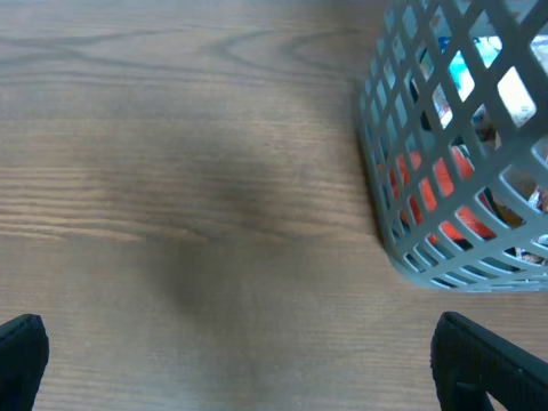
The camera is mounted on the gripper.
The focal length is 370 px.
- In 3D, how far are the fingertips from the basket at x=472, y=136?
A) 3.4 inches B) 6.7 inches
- B) 6.7 inches
